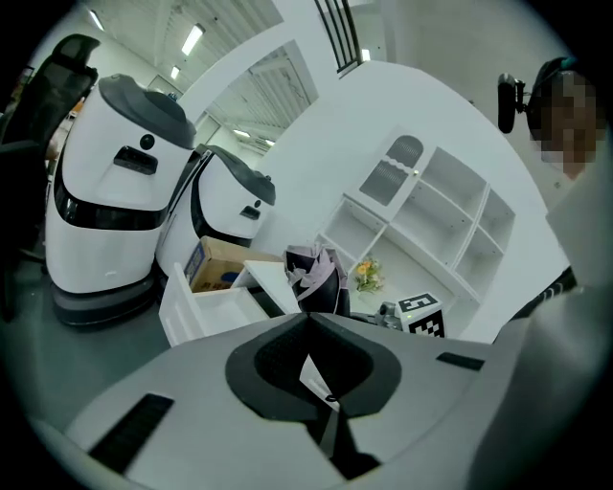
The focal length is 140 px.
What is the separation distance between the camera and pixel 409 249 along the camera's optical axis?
77.2 centimetres

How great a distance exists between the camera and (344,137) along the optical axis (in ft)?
3.766

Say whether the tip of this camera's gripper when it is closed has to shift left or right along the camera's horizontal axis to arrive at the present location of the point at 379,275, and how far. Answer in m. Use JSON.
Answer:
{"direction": "right", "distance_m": 0.417}

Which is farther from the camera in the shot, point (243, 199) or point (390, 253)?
point (390, 253)

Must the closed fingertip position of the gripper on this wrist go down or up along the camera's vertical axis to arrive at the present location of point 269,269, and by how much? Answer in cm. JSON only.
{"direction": "down", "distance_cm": 5.7}

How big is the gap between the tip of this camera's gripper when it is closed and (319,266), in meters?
0.089

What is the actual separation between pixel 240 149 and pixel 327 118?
630.3cm

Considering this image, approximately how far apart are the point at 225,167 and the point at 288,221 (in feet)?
2.181

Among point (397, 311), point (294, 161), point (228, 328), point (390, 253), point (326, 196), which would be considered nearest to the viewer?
point (397, 311)

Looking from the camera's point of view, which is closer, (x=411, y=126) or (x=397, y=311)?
(x=397, y=311)

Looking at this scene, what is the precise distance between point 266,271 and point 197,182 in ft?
2.225

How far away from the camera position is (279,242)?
122.4 centimetres

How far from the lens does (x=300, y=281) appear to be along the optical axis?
19.4 cm

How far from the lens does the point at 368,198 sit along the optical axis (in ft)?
2.465

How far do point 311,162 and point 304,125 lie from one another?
0.593 m

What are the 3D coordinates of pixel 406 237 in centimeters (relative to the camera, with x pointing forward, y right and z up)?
(67.3, 52.2, 3.2)

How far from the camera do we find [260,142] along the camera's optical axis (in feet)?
15.134

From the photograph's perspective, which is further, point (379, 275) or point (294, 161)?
point (294, 161)

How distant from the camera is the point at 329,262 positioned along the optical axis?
204mm

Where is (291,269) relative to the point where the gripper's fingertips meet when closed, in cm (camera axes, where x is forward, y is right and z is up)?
(9.4, -3.0, 1.7)

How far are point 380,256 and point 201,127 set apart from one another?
7.235 meters

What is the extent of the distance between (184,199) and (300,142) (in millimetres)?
1220

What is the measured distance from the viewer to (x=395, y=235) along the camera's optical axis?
776 mm

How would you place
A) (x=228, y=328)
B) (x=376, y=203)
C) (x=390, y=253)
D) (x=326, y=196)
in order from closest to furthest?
1. (x=228, y=328)
2. (x=376, y=203)
3. (x=390, y=253)
4. (x=326, y=196)

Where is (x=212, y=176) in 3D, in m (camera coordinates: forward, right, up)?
(0.680, -0.531, 0.378)

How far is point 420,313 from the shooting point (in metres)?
0.158

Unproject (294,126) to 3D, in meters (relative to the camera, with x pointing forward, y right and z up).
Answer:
(1.413, -0.148, 1.372)
